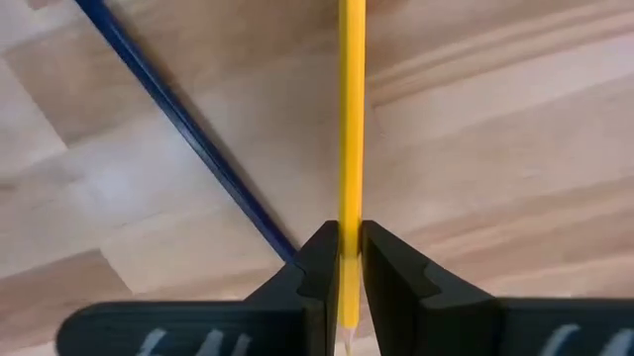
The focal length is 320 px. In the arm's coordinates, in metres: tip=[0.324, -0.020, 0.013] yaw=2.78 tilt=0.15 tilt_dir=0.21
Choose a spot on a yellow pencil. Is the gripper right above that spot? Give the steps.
Yellow pencil: at (351, 257)
Where the gripper would land: (356, 200)
Error right in the image: about -0.001 m
Error up in the image: about -0.004 m
Image right, in the arm's axes = (cos(yaw), sin(yaw)) = (cos(2.78), sin(2.78)) = (-0.935, 0.354)
Image up, in the arm's axes = (-sin(yaw), cos(yaw)) = (-0.354, -0.935)
Move = error right * image right + error up * image up = -0.001 * (-0.935, 0.354) + (-0.004) * (-0.354, -0.935) = (0.002, 0.003) m
Target = tip + move = (0.324, -0.020) + (0.002, 0.003) = (0.326, -0.017) m
Distance to move = sqrt(0.002^2 + 0.003^2) = 0.004 m
Lined up (within 0.02 m)? 0.004 < 0.02, so yes
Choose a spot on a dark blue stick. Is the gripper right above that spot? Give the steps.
Dark blue stick: at (146, 79)
Where the gripper would land: (356, 200)
Error right in the image: about -0.076 m
Error up in the image: about 0.047 m
Image right, in the arm's axes = (cos(yaw), sin(yaw)) = (cos(2.78), sin(2.78)) = (-0.935, 0.354)
Image up, in the arm's axes = (-sin(yaw), cos(yaw)) = (-0.354, -0.935)
Move = error right * image right + error up * image up = -0.076 * (-0.935, 0.354) + 0.047 * (-0.354, -0.935) = (0.054, -0.071) m
Target = tip + move = (0.324, -0.020) + (0.054, -0.071) = (0.378, -0.091) m
Distance to move = sqrt(0.054^2 + (-0.071)^2) = 0.089 m
Lined up (within 0.02 m)? 0.089 >= 0.02, so no
